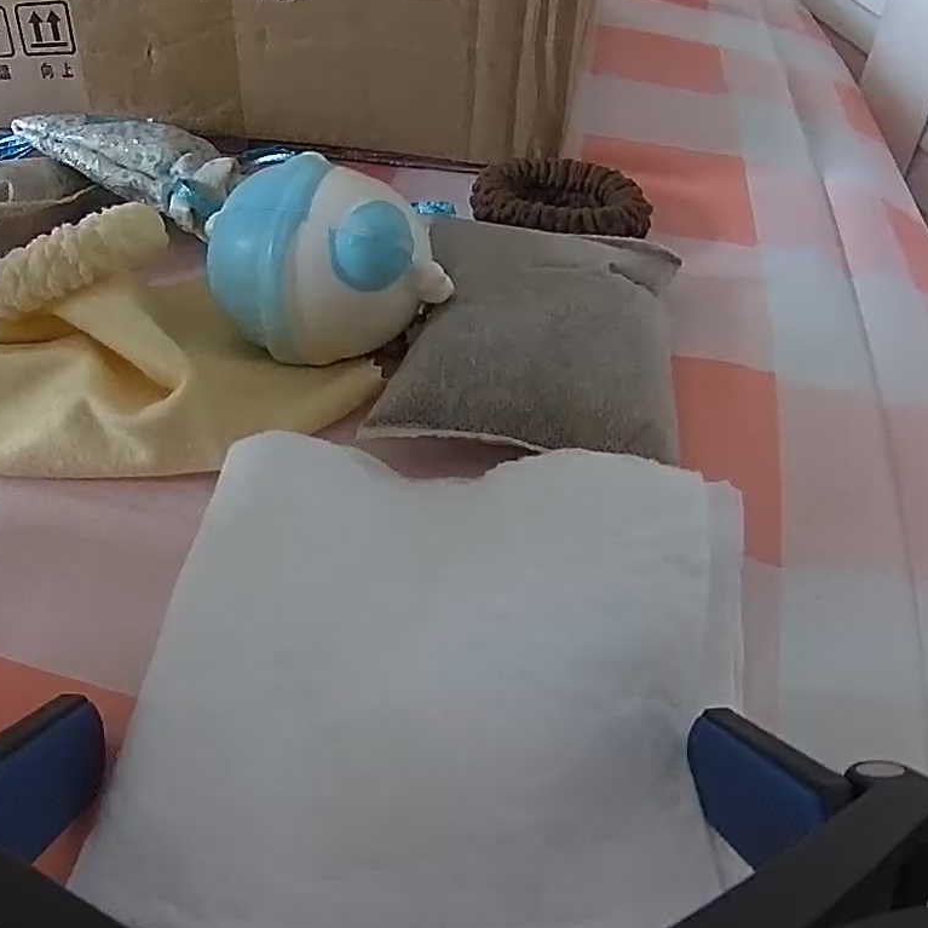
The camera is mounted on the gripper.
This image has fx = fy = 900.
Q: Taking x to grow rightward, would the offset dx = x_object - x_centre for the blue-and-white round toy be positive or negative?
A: Negative
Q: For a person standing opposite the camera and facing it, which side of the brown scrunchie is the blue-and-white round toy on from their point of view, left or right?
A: Right
